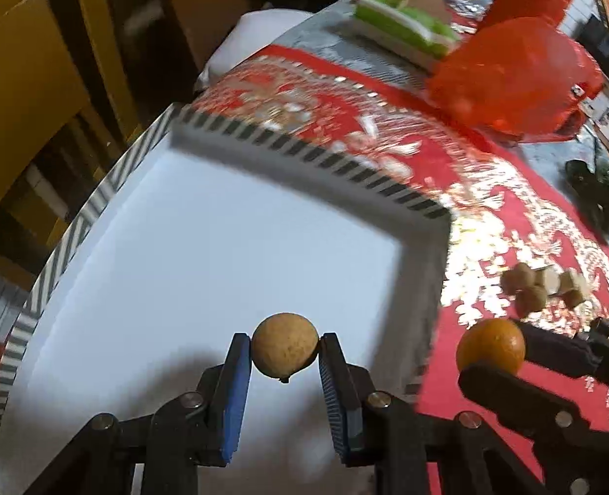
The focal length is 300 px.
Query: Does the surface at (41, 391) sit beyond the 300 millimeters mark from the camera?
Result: No.
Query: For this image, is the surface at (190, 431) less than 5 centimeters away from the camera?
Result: No.
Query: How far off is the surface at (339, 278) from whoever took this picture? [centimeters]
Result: 19.4 centimeters.
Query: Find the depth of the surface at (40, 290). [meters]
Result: 0.126 meters.
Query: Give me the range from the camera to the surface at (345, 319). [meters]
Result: 0.183 meters.
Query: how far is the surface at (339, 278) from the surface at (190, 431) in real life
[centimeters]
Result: 14.4 centimeters.
